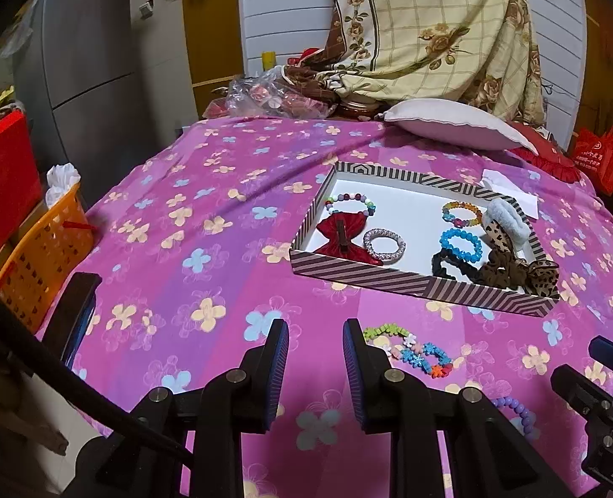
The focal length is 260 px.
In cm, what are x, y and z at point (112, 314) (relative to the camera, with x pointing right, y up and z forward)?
(-24.9, -8.0, 25.6)

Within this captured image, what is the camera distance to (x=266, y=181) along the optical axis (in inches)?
16.64

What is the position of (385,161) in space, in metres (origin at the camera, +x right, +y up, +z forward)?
(0.162, 0.184, 0.500)

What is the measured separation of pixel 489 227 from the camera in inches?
11.79

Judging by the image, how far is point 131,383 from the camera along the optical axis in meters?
0.194

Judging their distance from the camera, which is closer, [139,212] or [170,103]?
[139,212]

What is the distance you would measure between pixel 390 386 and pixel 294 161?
44.7 centimetres

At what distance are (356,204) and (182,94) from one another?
145.8cm

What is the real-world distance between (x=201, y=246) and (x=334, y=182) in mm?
236

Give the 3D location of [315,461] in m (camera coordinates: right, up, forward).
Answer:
(0.005, -0.163, 0.150)

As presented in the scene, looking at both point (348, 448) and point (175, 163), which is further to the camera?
point (175, 163)

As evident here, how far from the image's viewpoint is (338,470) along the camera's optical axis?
0.143 metres

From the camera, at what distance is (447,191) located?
1.261 ft

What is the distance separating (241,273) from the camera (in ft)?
0.980

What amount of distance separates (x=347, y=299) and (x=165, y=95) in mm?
1682

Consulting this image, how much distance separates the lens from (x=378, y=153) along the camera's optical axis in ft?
1.719

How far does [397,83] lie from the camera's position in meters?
0.798

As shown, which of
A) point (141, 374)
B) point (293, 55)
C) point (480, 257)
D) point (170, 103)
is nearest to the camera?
point (141, 374)

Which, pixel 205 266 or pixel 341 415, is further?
pixel 205 266

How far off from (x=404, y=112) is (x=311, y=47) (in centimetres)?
77.6

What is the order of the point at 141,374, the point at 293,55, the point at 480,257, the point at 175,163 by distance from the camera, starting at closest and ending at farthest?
the point at 141,374 < the point at 480,257 < the point at 175,163 < the point at 293,55

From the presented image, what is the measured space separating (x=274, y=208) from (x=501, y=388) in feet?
1.240

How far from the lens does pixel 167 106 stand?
128.6 cm
